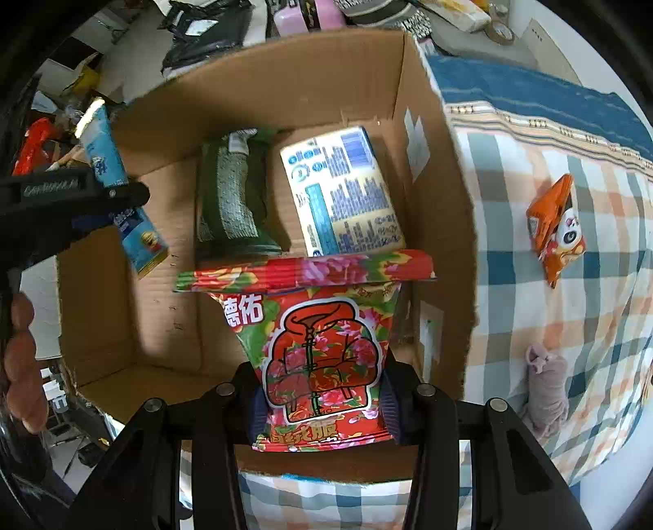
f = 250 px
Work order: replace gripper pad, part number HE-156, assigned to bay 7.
Guess how far the spot at (119, 177) is from the lens. Measure in metres. Round it. Answer in JSON. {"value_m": 0.12}
Tell me the distance between the camera and the spot at (233, 192). Measure in metres. Round it. Answer in JSON. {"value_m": 0.17}
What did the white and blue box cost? The photo doesn't show its price, so I can't tell.
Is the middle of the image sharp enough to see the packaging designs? Yes, the packaging designs in the middle are clear.
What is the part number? HE-156
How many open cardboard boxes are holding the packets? There is one open cardboard box.
Camera distance of the red floral pack at (322, 338) (metres)? Round it. Answer in JSON. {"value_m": 0.09}
How far from the camera would you say the spot at (463, 377) is (metres)? Round it. Answer in JSON. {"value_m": 0.09}
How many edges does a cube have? Twelve edges
